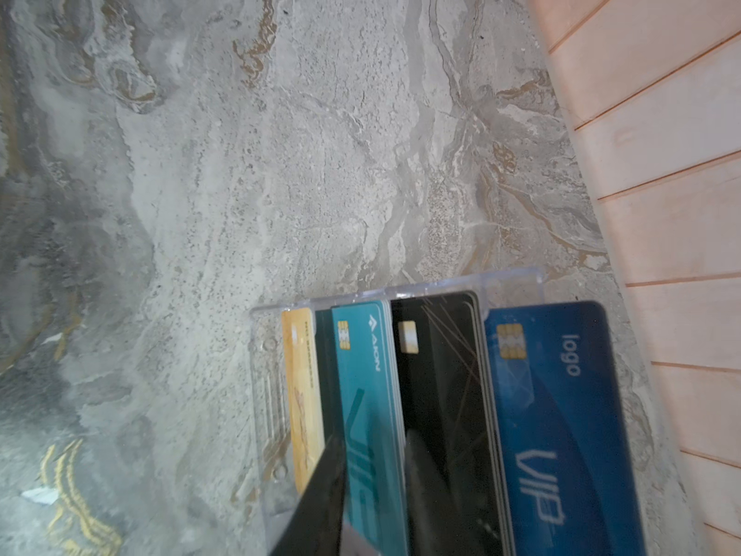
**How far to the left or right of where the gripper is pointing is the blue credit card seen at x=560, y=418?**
Right 6.0 cm

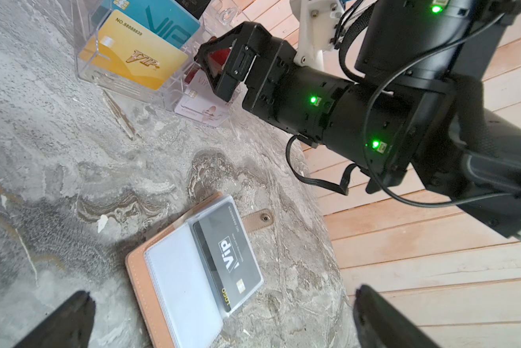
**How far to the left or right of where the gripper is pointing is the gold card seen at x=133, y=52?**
Left 7.6 cm

